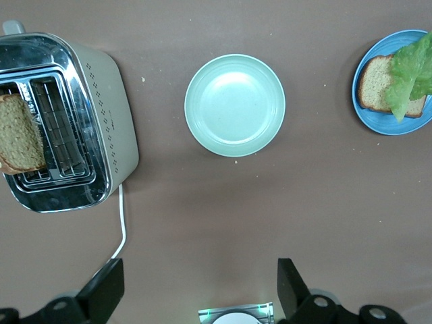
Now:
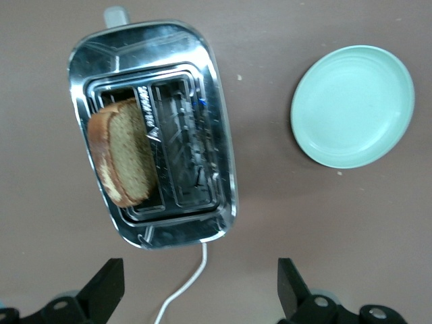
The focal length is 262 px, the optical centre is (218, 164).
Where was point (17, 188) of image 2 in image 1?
out of view
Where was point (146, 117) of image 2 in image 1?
[29, 105]
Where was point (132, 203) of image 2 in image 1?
[15, 171]
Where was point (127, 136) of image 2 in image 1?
[14, 119]
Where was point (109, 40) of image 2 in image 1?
out of view
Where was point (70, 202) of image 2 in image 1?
[5, 183]
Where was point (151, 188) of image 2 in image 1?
[43, 163]
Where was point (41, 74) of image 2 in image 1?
out of view
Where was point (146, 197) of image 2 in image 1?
[35, 169]
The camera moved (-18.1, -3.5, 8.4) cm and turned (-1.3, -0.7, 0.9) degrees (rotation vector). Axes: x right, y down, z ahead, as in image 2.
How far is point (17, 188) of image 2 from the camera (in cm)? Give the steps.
In image 1: out of view, so can't triangulate
Depth ≈ 48.4 cm
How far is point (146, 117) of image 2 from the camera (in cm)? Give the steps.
In image 1: (29, 105)
Lens distortion: small
Without the rotation = (29, 105) rotated by (1.3, 0.7, -0.9) degrees = (32, 102)
Parallax in x = 32 - 146 = -114 px
Pixels from centre = 32 - 218 = -186 px
Depth = (focal length × move right - pixels from centre × move ahead) / parallax = (262 × (-18.1) - (-186) × 8.4) / (-114) = (-4742.2 - (-1562.4)) / (-114) = -3179.8 / (-114) = 27.9 cm
